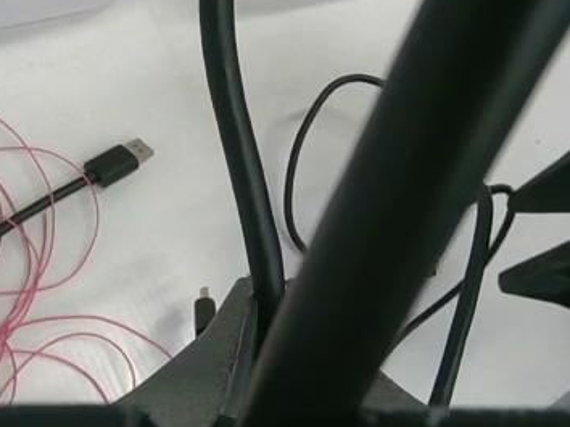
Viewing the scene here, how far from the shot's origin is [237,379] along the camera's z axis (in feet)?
0.286

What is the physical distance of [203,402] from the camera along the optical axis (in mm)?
78

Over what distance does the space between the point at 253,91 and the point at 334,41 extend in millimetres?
90

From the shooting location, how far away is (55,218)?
0.370 m

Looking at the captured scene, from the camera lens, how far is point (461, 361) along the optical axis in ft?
1.471

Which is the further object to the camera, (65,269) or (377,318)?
(65,269)

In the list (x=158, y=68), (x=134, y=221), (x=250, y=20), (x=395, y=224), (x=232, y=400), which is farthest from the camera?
(x=250, y=20)

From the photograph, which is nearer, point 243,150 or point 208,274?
point 243,150

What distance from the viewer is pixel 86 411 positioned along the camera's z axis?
0.034 meters

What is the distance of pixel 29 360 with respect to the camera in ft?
1.111

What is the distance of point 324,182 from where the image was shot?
45.4 centimetres

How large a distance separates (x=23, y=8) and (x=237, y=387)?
35.8cm

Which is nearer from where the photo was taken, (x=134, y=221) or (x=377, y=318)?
(x=377, y=318)

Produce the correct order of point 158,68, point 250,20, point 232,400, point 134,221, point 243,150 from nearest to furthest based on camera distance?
point 232,400
point 243,150
point 134,221
point 158,68
point 250,20

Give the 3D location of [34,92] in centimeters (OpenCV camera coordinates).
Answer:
(-15.6, -7.5, 39.1)

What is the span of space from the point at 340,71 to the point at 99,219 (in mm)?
224

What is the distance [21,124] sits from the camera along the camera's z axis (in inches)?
15.00

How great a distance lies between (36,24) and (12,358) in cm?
21.1

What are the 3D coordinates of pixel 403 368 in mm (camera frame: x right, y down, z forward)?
(80, 105, 428)

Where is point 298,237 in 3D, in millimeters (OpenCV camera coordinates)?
(9, 16, 425)

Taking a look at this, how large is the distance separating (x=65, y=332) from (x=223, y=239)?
112 millimetres

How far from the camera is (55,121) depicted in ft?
1.280

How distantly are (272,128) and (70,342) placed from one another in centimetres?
20.1
